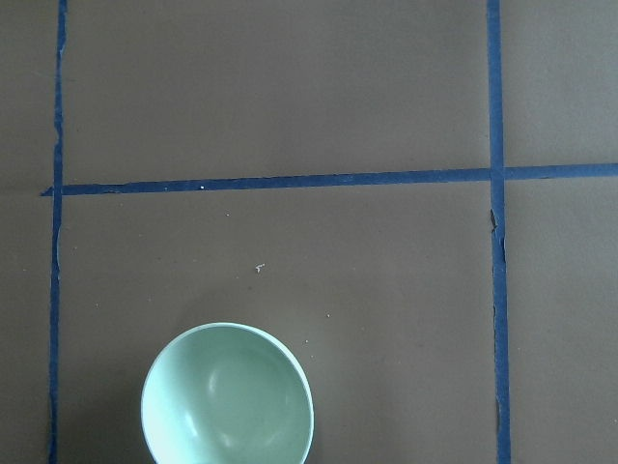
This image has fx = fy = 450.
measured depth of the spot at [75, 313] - 42.6 centimetres
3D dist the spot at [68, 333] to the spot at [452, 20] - 44.9 centimetres
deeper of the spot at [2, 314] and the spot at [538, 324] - the spot at [2, 314]
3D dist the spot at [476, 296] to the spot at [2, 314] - 44.7 centimetres
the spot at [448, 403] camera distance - 36.4 centimetres
